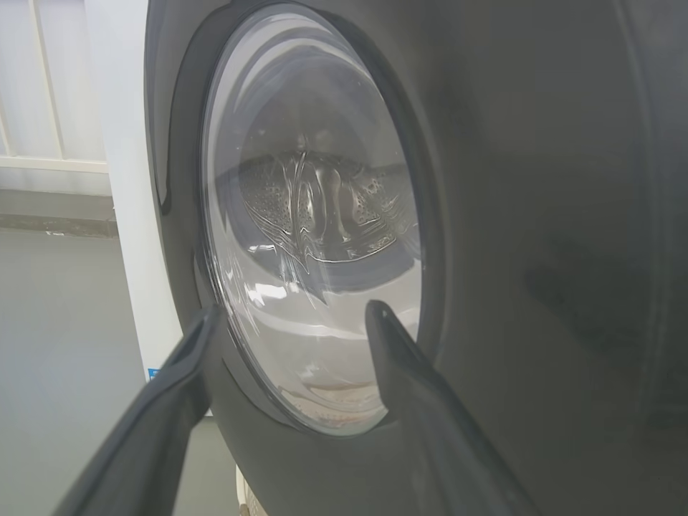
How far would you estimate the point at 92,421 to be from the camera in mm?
602

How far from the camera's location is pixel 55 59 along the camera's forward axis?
89.9 centimetres

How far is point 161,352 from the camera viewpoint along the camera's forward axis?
0.544 m

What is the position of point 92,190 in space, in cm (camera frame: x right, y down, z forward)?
(-86.8, -23.4, 113.4)

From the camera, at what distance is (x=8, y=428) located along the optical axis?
0.558 meters

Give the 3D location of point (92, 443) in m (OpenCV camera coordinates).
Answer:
(-0.427, 0.317, 0.561)

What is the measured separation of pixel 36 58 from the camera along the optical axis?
2.906ft

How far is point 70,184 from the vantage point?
1115 millimetres

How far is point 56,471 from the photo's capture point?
0.517 metres

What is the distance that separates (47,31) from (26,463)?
1.074 metres

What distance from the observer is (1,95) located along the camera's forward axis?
3.015 ft

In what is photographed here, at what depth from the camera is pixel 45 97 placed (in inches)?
37.11

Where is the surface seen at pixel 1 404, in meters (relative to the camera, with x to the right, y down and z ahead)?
(-0.642, 0.279, 0.590)

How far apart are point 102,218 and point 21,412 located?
0.664m
